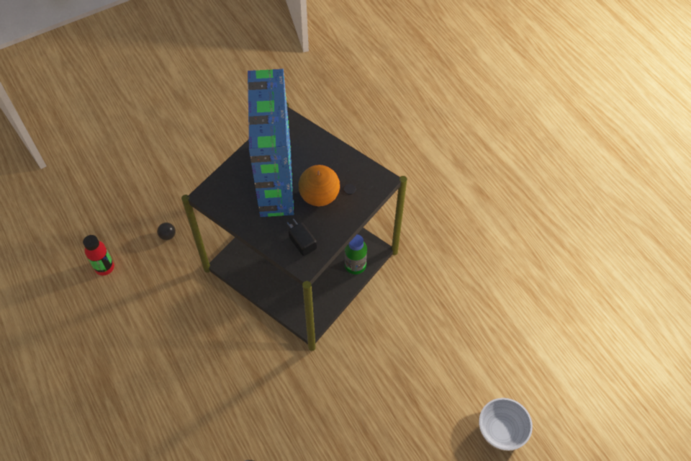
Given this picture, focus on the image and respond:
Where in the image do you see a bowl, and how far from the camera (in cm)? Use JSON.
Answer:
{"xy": [505, 424], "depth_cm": 149.1}

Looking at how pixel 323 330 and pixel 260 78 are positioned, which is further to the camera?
pixel 323 330

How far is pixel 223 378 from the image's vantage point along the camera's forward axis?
1.54 metres

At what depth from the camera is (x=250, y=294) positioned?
161.8 centimetres

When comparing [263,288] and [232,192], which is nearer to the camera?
[232,192]

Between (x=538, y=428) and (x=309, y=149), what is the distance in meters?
0.69

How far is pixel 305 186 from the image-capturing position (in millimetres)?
1376

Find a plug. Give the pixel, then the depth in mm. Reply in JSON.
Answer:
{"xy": [301, 238], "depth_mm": 1351}

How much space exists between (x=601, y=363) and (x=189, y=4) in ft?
4.54

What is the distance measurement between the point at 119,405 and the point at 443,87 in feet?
3.50

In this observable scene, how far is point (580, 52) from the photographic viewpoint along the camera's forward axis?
2.00m

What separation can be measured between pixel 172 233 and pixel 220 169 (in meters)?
0.29

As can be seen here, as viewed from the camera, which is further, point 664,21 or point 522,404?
point 664,21

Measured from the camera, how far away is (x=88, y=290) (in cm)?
164.0

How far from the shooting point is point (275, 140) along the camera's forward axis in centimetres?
124.2

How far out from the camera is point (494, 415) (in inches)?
58.94

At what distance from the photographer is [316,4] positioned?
6.859 ft

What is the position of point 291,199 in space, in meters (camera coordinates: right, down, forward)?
(-0.095, -0.054, 1.369)

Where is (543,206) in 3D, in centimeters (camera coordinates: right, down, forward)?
(44.8, -5.5, 175.7)
